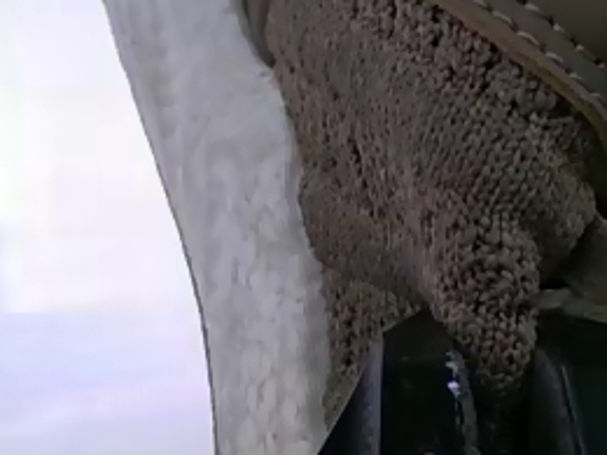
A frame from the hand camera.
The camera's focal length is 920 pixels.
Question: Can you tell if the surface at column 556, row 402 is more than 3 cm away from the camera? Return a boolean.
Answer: True

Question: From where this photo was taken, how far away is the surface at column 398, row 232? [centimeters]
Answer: 9.0 cm.

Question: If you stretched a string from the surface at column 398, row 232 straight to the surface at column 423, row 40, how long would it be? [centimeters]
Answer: 1.8 cm.

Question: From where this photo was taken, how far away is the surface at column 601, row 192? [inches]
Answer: 3.4 in.

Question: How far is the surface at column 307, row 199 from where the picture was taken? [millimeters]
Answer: 106 mm.

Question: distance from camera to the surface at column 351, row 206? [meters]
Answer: 0.098 m.

